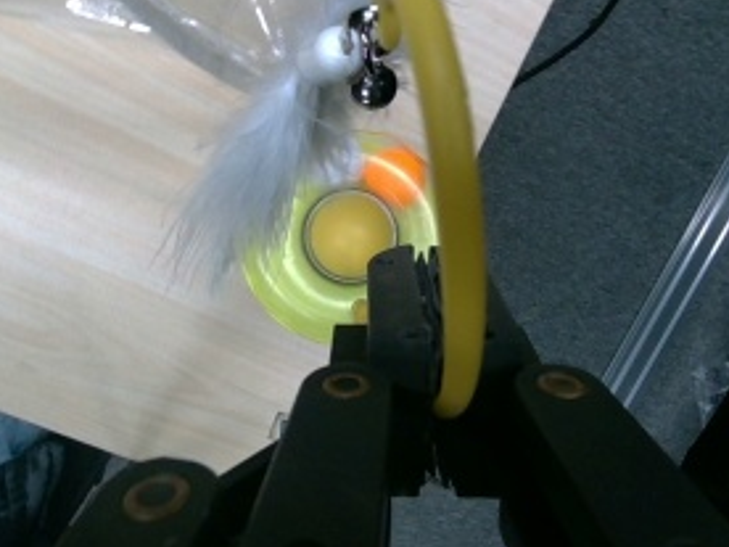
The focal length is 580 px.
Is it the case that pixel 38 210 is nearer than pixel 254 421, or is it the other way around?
pixel 38 210

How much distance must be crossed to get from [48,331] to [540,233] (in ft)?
2.865

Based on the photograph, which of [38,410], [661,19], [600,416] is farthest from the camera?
[661,19]

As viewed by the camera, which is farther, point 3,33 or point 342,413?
point 3,33

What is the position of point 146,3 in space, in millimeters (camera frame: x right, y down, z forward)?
(-122, -151, 317)

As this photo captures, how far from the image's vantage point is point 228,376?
0.366 metres

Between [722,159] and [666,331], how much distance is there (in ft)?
1.111

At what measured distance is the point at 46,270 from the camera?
1.120ft

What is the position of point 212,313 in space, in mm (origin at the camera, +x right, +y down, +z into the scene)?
(-94, 24, 357)

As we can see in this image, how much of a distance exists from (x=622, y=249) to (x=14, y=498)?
0.999 m

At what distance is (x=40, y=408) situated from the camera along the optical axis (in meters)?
0.358

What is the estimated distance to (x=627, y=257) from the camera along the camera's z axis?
1.070 meters

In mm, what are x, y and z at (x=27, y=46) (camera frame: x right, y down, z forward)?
(-187, -127, 316)

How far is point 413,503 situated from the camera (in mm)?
1123

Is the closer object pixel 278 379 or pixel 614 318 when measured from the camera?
pixel 278 379

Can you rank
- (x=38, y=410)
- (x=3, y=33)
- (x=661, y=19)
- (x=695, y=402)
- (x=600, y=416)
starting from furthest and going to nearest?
(x=695, y=402) > (x=661, y=19) > (x=38, y=410) > (x=3, y=33) > (x=600, y=416)

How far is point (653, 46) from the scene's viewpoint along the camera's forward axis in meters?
0.999

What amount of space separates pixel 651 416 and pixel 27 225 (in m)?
1.152

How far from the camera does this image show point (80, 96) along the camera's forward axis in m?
0.324

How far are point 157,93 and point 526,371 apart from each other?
0.312m

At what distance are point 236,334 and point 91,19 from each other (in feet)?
0.652

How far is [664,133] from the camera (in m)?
1.031

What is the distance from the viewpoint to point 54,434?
0.450 m
